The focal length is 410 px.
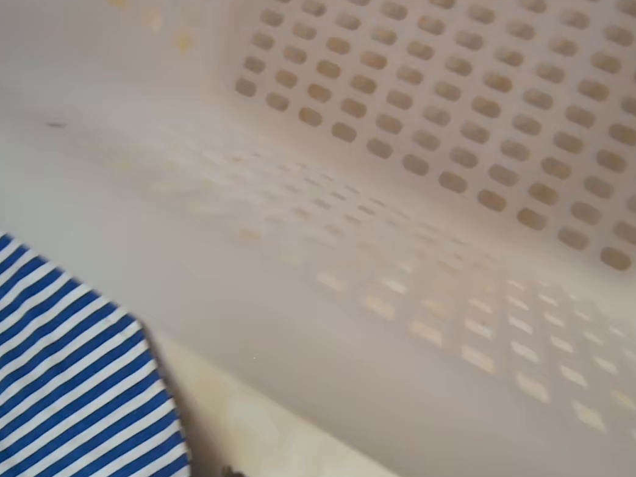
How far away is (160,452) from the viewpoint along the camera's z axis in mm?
196

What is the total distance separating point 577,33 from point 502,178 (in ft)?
0.180

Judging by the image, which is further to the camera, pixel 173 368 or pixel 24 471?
pixel 24 471

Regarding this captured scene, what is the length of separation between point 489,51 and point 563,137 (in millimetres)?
42

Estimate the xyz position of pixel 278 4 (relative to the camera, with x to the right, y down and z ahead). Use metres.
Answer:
(-0.016, -0.091, 0.180)

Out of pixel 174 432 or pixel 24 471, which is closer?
pixel 174 432

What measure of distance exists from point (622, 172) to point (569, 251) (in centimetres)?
3.2

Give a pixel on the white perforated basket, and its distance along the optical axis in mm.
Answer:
(487, 99), 154 mm

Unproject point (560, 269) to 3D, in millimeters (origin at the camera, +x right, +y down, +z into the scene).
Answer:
(92, 11, 146)

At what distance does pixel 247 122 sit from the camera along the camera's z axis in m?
0.183

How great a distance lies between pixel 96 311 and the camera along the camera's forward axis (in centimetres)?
20.7

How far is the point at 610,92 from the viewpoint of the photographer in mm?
141

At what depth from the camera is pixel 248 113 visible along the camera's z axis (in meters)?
0.183

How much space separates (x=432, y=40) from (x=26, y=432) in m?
0.258

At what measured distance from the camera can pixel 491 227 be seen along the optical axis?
153mm

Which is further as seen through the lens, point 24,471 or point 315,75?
point 24,471

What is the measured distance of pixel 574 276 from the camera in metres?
0.144

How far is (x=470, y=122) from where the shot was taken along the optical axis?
6.13 inches
